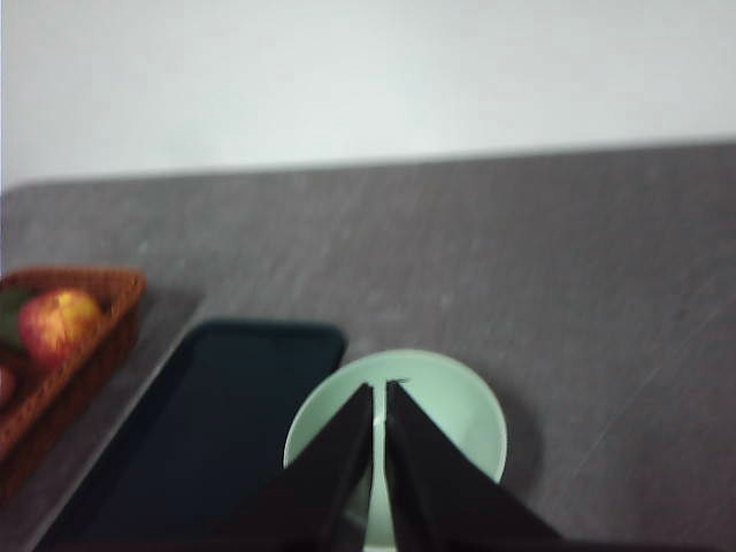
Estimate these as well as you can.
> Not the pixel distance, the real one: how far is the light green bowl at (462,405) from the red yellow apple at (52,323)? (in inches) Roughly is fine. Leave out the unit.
14
